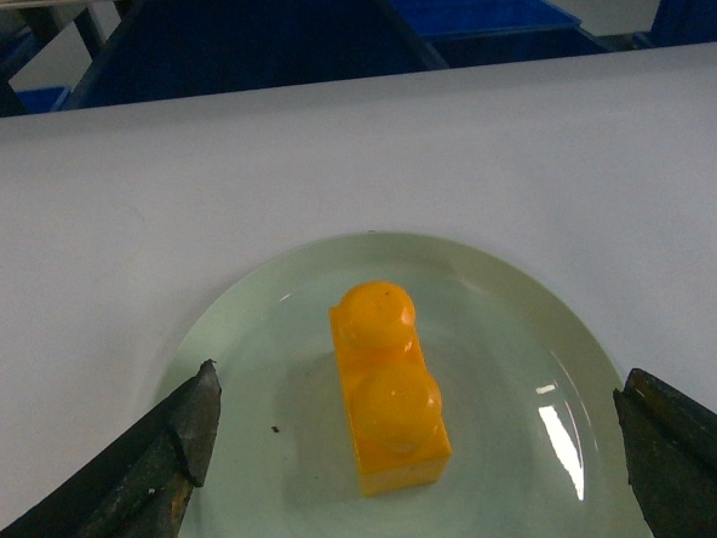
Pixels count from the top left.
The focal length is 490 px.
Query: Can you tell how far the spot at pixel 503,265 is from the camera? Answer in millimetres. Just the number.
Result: 224
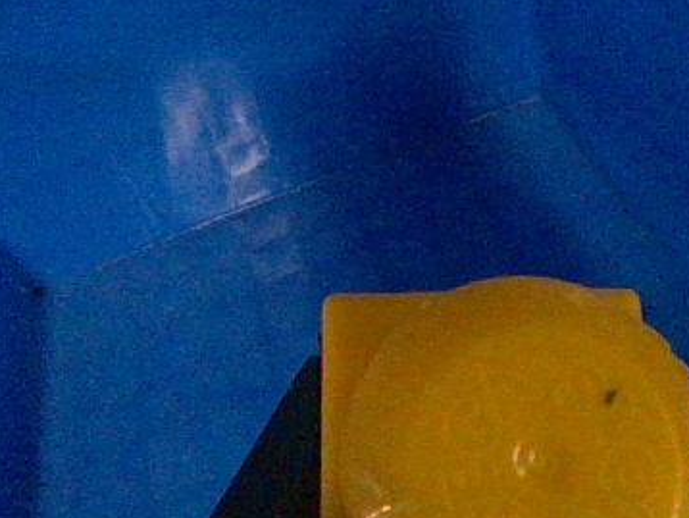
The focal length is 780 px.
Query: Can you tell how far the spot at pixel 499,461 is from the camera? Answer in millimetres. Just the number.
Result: 64
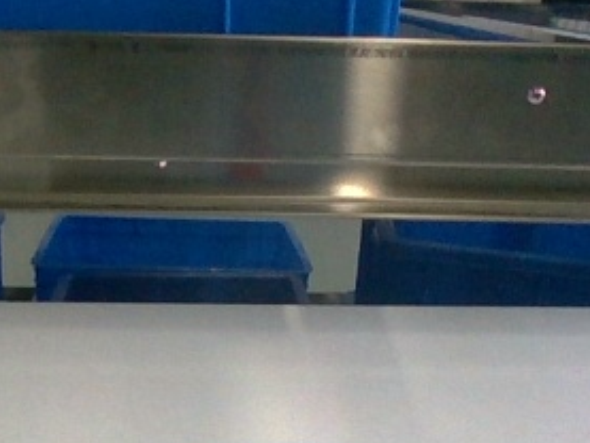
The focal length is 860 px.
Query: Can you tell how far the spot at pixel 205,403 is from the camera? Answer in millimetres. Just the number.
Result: 459
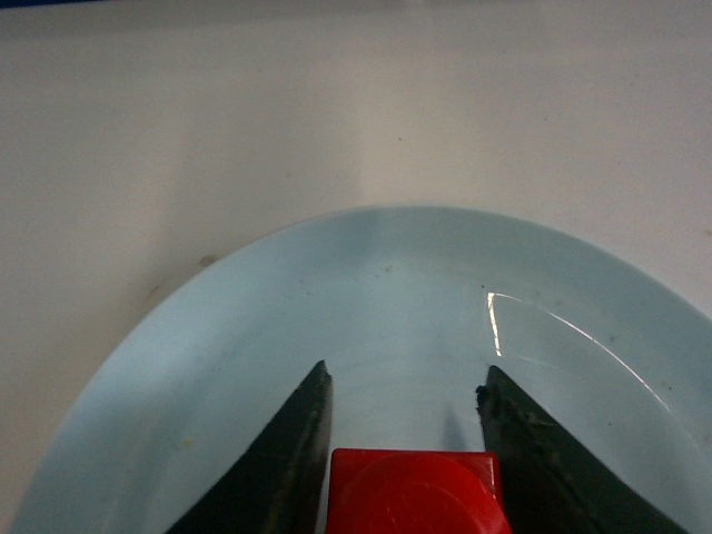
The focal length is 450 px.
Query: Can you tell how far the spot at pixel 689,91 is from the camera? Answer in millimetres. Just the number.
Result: 179
